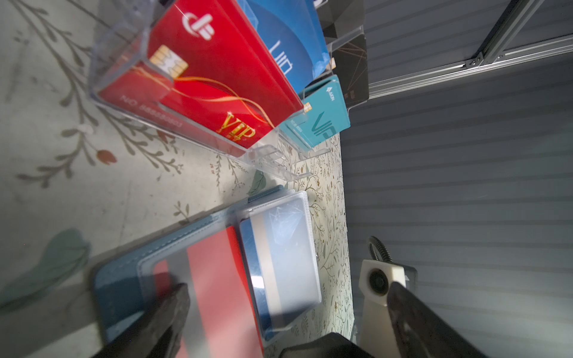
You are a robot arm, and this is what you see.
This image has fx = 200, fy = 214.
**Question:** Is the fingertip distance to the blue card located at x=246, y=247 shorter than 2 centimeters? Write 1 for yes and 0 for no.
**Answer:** 0

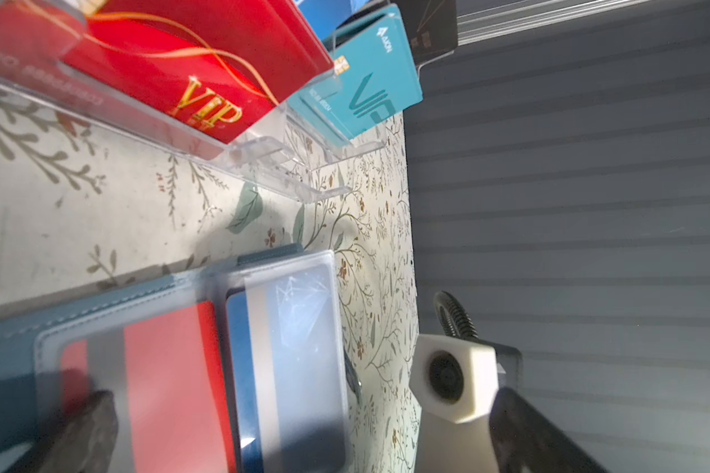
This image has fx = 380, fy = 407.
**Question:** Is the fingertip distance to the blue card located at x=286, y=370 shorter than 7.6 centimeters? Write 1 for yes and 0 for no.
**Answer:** 1

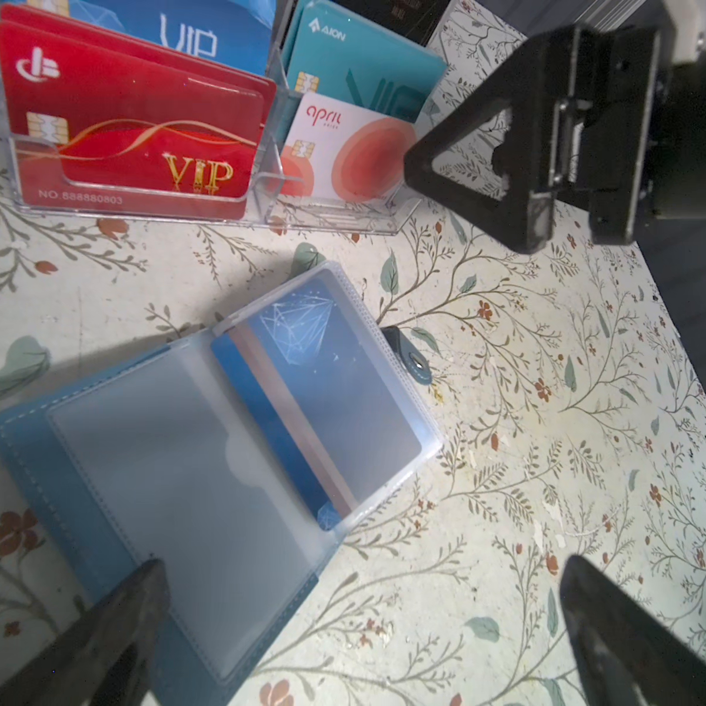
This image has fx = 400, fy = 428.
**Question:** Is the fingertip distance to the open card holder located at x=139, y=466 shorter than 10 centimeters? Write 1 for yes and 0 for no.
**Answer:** 1

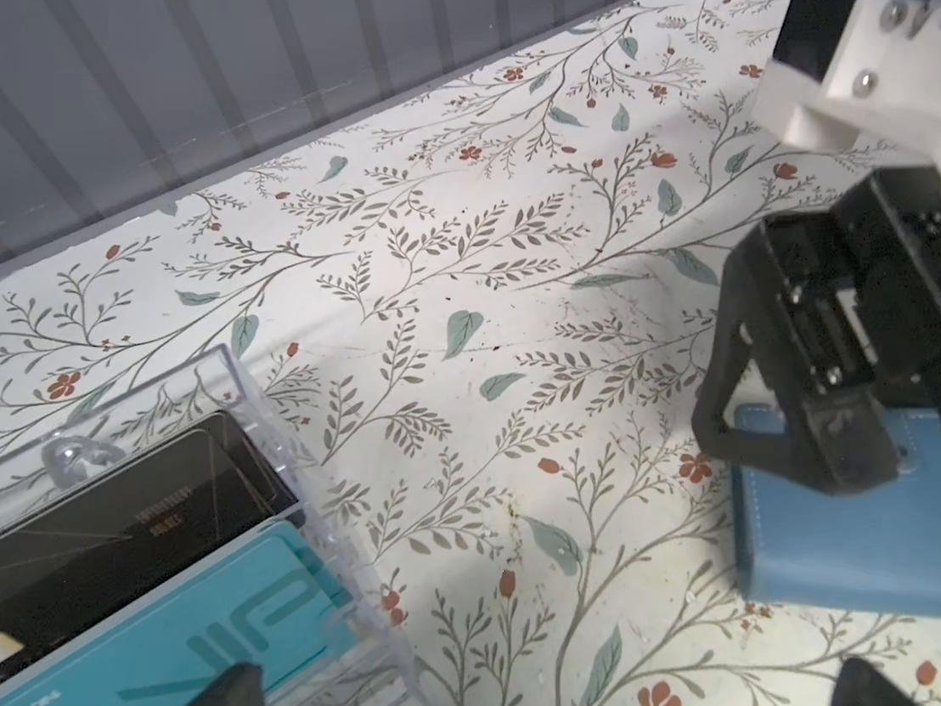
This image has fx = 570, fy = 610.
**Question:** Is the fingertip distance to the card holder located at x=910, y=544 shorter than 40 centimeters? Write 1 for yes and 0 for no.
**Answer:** 1

